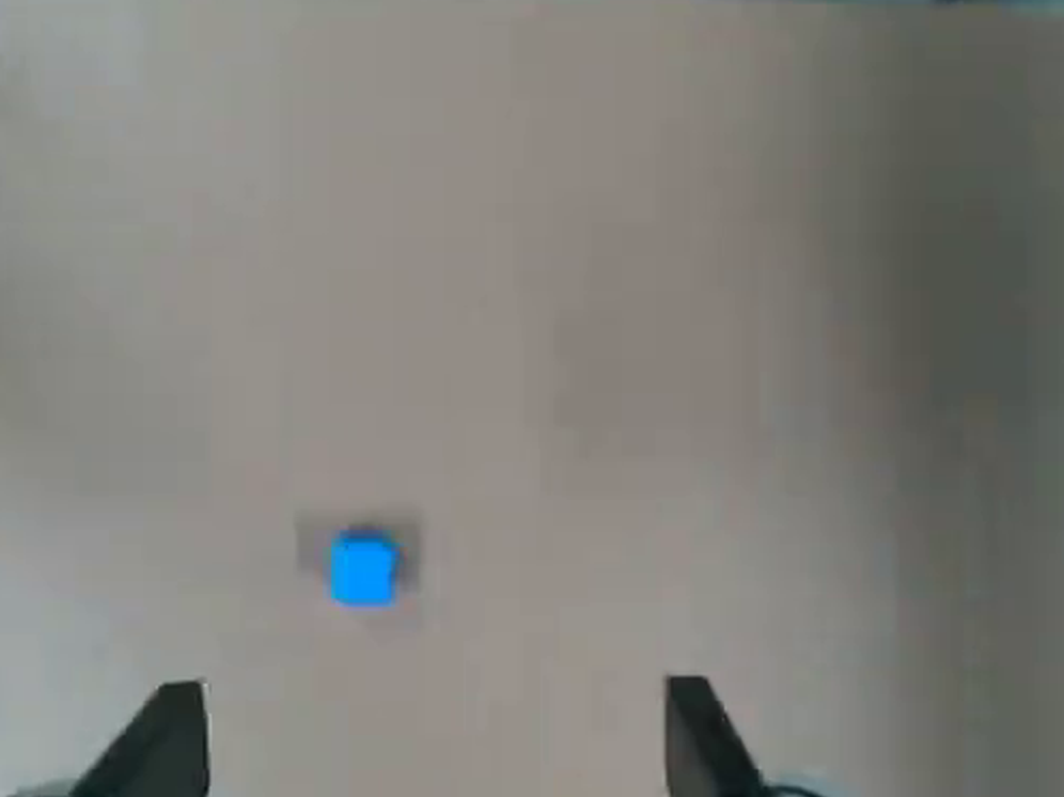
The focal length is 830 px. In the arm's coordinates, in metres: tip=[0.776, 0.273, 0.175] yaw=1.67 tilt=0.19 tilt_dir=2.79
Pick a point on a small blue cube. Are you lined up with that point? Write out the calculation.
Small blue cube: at (364, 563)
Spot straight below the gripper: (431, 564)
Offset right in the image ~ -0.025 m
Offset up in the image ~ 0.002 m
Image right, in the arm's axes = (cos(yaw), sin(yaw)) = (cos(1.67), sin(1.67)) = (-0.099, 0.995)
Image up, in the arm's axes = (-sin(yaw), cos(yaw)) = (-0.995, -0.099)
Move = offset right * image right + offset up * image up = -0.025 * (-0.099, 0.995) + 0.002 * (-0.995, -0.099) = (0.000, -0.025) m
New position = tip + move = (0.776, 0.273) + (0.000, -0.025) = (0.776, 0.248) m
Length of the move = sqrt(0.000**2 + (-0.025)**2) = 0.025 m
Lined up (within 0.02 m)? 0.025 >= 0.02, so no
